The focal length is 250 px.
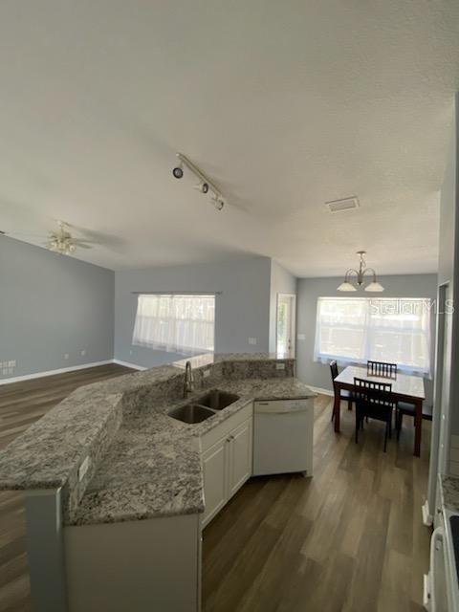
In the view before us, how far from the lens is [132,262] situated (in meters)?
5.88

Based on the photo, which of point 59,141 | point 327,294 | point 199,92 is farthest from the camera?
point 327,294

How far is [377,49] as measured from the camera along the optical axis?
3.59ft

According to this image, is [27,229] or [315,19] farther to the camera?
[27,229]

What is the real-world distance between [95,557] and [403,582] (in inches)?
74.5

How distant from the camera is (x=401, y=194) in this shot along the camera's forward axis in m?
2.09

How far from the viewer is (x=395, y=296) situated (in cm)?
445

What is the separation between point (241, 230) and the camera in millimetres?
3301

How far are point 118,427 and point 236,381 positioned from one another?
1.45 m

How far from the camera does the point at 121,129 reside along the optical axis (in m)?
1.84

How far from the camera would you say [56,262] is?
234 inches

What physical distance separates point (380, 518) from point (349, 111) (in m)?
2.98

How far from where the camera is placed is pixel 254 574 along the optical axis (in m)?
1.61

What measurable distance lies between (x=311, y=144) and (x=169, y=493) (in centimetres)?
214

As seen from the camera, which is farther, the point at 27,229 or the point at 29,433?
the point at 27,229

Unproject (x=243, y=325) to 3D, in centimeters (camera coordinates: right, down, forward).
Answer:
(25, 36, 462)

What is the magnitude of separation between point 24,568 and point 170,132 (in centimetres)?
303

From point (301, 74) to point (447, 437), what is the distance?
2.03 meters

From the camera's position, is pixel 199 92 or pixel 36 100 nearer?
pixel 199 92

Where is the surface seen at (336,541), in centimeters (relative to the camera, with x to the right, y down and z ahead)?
(78, 173, 186)

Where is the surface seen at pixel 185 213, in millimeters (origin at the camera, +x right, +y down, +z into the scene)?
(-531, -1102, 3020)

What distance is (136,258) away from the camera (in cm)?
550

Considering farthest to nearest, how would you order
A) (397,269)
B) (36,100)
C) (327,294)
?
(327,294) > (397,269) > (36,100)
